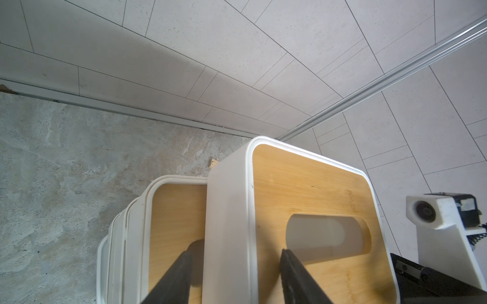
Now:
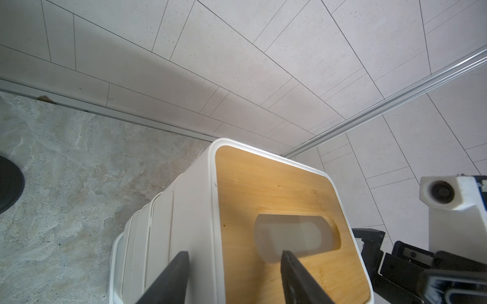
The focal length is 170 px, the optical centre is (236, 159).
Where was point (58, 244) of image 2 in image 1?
[37, 251]
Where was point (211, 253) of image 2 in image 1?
moved
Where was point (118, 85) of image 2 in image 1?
[88, 69]
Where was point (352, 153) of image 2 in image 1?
[349, 133]
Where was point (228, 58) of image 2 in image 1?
[213, 31]
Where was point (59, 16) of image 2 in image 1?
out of view
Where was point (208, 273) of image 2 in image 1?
moved
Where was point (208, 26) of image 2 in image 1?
out of view
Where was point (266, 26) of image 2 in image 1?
out of view
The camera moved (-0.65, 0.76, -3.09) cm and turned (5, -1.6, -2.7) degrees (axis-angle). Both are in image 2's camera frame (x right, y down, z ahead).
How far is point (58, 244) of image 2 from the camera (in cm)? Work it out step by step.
In image 1: (37, 251)
Lens distortion: small, but non-square pixels can throw off triangulation
Estimated depth ≈ 30.6 cm
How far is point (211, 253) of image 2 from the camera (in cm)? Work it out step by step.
In image 1: it moved, so can't triangulate
Estimated depth ≈ 8.2 cm
